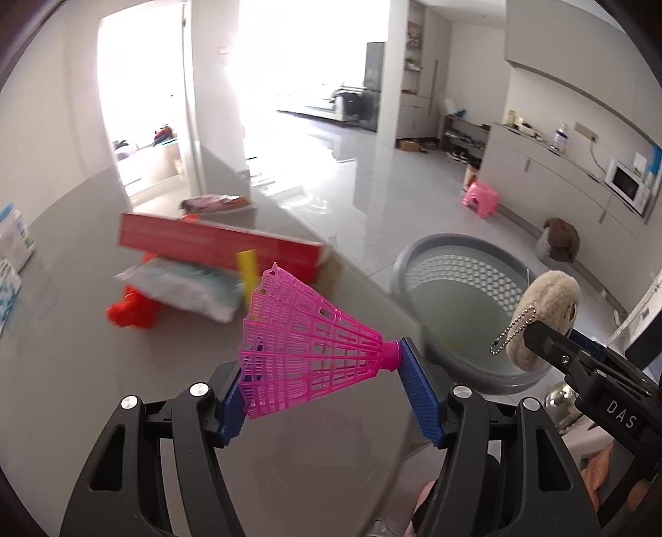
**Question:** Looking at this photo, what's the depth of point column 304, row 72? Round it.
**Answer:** About 4.3 m

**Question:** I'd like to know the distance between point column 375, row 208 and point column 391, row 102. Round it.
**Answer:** About 2.1 m

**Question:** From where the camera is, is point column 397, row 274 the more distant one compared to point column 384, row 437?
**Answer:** Yep

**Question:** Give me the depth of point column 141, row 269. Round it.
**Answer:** About 0.2 m

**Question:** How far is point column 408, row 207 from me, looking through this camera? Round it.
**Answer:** About 1.9 m

